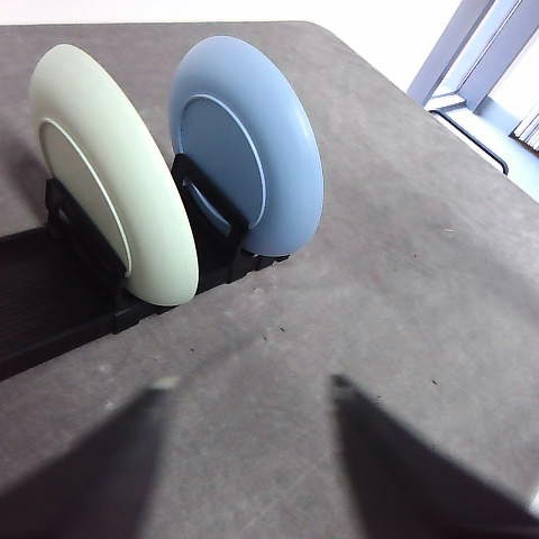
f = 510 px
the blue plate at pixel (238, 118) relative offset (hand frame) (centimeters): left: 1.0, up: 4.4 and forward: 29.2
